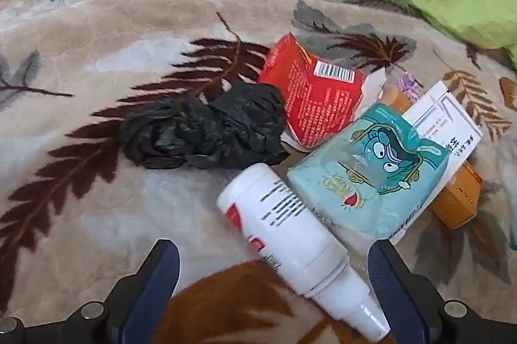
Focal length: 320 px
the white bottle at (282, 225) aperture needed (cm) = 2.8
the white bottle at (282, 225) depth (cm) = 12.8
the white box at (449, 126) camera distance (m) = 0.188
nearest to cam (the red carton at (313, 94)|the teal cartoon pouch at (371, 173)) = teal cartoon pouch
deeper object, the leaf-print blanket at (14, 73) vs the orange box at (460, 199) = orange box
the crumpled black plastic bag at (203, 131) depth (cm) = 13.0
